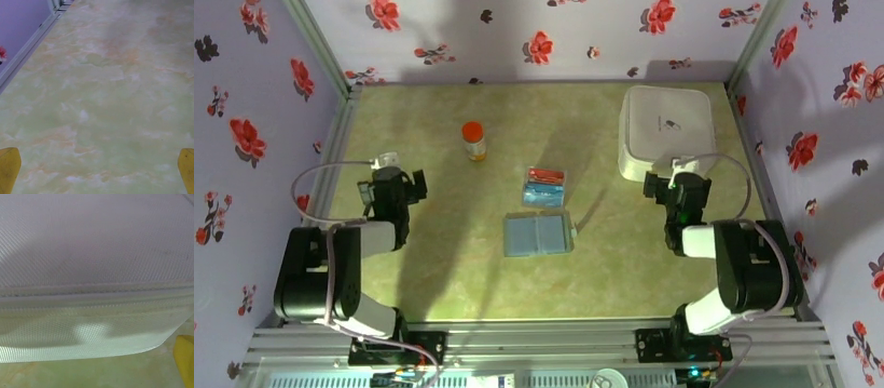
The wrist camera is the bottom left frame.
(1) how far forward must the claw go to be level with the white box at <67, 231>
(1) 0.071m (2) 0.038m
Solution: (2) 0.038m
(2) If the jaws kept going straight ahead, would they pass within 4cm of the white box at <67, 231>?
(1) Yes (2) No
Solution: (2) No
